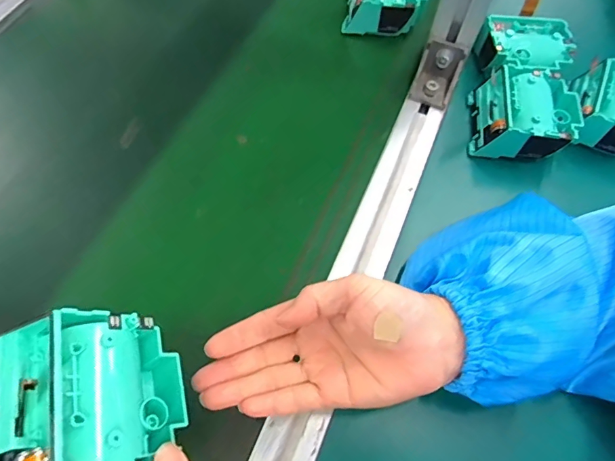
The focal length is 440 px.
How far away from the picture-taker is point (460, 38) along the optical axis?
39.4 cm

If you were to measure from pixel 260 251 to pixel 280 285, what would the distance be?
0.034m

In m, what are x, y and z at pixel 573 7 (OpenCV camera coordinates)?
(0.335, -0.282, 0.556)

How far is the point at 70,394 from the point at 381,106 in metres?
0.344

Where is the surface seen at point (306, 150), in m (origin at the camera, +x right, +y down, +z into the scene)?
(-0.001, -0.071, 0.395)

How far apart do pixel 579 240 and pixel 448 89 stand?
0.208 m

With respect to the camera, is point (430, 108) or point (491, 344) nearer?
point (491, 344)

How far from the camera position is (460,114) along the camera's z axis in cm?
40.6

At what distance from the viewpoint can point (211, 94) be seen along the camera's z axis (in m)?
0.450

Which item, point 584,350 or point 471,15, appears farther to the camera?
point 471,15

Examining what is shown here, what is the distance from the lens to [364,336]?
0.783ft

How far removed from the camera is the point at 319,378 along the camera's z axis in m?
0.251

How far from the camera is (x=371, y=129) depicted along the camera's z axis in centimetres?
41.0

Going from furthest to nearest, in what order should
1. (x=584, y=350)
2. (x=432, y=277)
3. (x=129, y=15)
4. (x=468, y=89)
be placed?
(x=129, y=15), (x=468, y=89), (x=432, y=277), (x=584, y=350)

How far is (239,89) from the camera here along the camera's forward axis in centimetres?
44.6

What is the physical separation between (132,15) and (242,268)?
14.56 inches

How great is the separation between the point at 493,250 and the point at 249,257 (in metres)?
0.174

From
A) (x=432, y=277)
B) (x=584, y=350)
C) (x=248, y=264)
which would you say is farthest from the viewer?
(x=248, y=264)

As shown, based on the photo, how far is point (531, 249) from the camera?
0.254 metres

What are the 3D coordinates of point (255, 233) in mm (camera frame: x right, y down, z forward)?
(-40, 2, 351)

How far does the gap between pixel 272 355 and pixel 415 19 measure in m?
0.361

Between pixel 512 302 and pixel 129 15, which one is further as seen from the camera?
pixel 129 15

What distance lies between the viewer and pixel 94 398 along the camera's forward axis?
0.637 ft
